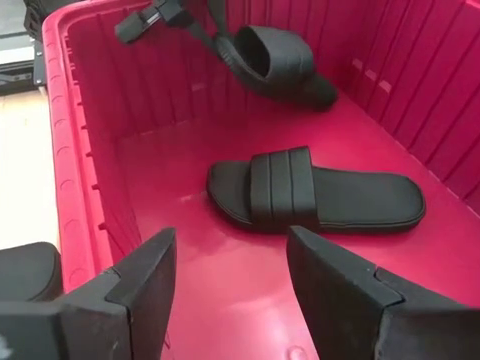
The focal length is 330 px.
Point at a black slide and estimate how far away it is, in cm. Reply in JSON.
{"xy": [273, 193], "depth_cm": 37.1}
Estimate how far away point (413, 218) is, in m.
0.36
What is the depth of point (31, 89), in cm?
61.8
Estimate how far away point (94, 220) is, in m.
0.20
